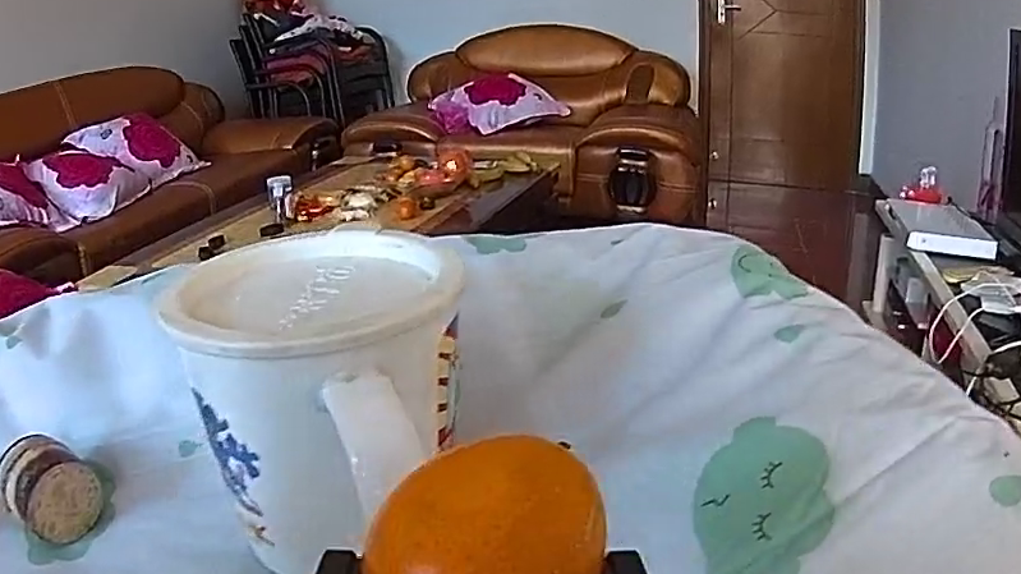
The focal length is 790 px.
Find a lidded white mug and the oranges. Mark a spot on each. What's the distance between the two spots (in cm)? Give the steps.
Lidded white mug: at (325, 412), depth ~ 21.4 cm
Oranges: at (484, 560), depth ~ 10.3 cm
Offset across the image ~ 4.5 cm
Depth offset = 21.4 - 10.3 = 11.1 cm
Total distance = sqrt(offset across the image**2 + depth offset**2) = sqrt(4.5**2 + 11.1**2) = 12.0 cm
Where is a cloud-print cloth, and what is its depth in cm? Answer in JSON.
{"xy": [847, 511], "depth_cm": 20.1}
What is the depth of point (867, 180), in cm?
375.7
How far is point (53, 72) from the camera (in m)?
2.94
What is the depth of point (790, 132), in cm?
382.6
